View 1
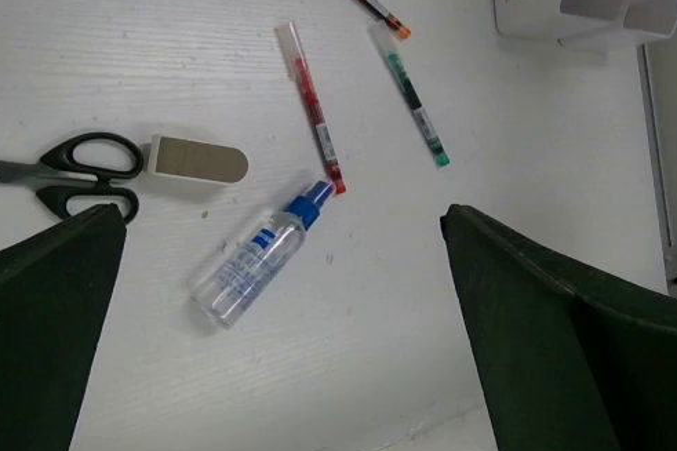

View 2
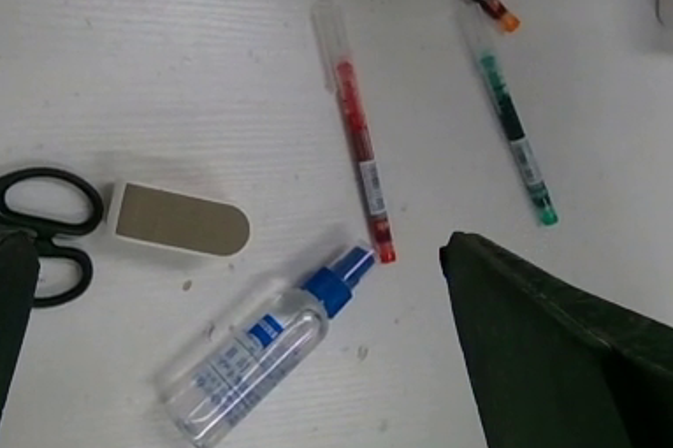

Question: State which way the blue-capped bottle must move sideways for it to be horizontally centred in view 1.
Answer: right

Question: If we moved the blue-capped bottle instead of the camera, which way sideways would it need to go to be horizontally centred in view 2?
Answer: right

